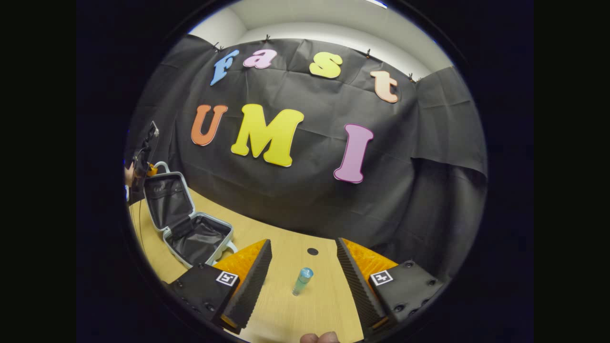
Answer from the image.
Prompt: Which one is deeper in the image, the surface at (x=315, y=267) or the surface at (x=261, y=166)?
Response: The surface at (x=261, y=166)

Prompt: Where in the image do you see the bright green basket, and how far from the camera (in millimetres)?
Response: Not found

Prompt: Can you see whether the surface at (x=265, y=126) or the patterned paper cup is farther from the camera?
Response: Patterned paper cup not found

Prompt: Tell me how far into the scene the surface at (x=344, y=155) sits, measured from the camera.
Response: 708 mm

Prompt: Where in the image can you see a blue-green bottle?
Response: (x=302, y=281)

